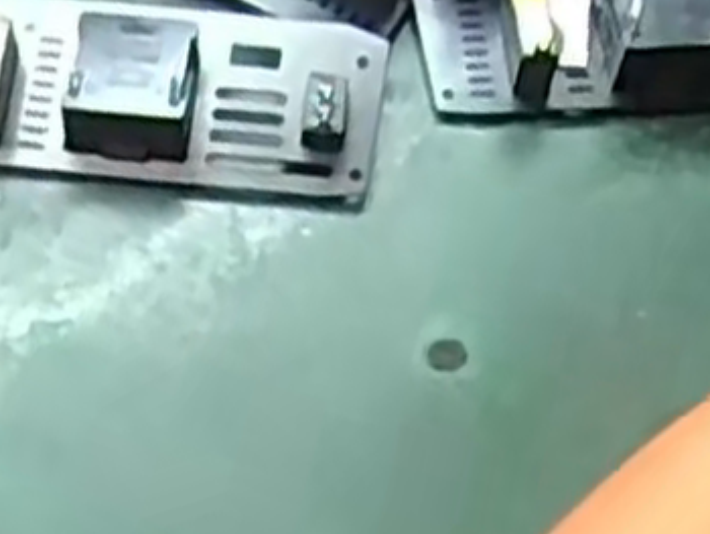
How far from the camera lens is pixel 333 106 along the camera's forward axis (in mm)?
425

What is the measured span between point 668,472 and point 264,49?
0.188 meters

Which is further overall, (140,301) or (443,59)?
(443,59)

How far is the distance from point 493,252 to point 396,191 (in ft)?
0.114

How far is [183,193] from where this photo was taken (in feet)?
1.413

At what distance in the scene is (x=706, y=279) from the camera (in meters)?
0.427

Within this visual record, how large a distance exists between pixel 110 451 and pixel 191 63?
11.5 cm

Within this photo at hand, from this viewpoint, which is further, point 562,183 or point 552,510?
point 562,183

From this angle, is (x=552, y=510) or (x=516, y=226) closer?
(x=552, y=510)

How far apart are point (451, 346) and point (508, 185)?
2.18 inches

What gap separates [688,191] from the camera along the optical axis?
0.444 m

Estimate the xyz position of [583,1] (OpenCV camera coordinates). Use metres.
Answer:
(0.070, -0.082, 0.468)

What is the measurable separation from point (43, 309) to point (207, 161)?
0.064m

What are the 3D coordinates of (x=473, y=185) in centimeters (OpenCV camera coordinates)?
(3.4, -2.3, 43.7)

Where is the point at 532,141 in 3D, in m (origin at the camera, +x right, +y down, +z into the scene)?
(0.052, -0.037, 0.448)

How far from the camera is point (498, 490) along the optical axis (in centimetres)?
38.9

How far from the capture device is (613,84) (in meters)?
0.452

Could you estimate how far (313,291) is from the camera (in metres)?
0.416

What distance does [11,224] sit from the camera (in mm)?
422

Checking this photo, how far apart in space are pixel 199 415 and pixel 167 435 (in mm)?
10

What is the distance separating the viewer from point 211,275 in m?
0.417
